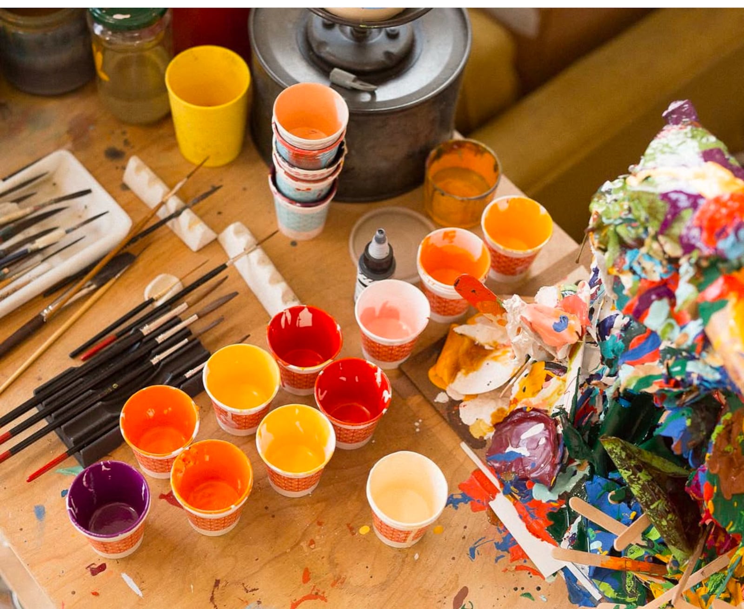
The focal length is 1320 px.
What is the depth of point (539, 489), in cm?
97.2
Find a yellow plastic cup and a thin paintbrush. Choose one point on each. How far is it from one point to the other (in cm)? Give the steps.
Yellow plastic cup: pixel (208, 103), depth: about 117.2 cm
Thin paintbrush: pixel (122, 243), depth: about 109.7 cm
Gap in the image plane: about 14.2 cm
Depth gap = 117.2 - 109.7 = 7.5 cm
Total distance = sqrt(gap in the image plane^2 + depth gap^2) = sqrt(14.2^2 + 7.5^2) = 16.1 cm
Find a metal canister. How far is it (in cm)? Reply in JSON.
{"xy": [376, 112], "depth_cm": 108.0}
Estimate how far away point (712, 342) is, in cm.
78.8
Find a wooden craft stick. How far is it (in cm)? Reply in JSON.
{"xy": [608, 561], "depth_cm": 92.7}
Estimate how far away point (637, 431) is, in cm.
94.9
